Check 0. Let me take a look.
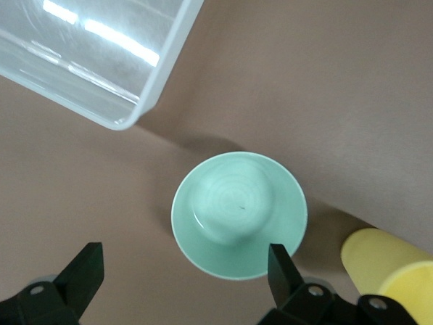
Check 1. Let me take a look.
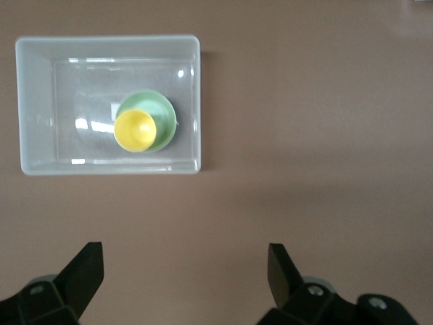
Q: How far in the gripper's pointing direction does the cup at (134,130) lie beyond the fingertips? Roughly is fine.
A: 36 cm.
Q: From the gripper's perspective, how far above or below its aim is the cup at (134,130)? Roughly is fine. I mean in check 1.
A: Up by 7 cm.
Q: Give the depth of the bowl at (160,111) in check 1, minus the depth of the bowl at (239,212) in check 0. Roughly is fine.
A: 26 cm.
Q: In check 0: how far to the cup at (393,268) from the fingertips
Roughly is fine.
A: 18 cm.
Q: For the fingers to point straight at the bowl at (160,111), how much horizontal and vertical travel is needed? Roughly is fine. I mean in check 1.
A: Left by 7 cm, up by 11 cm.
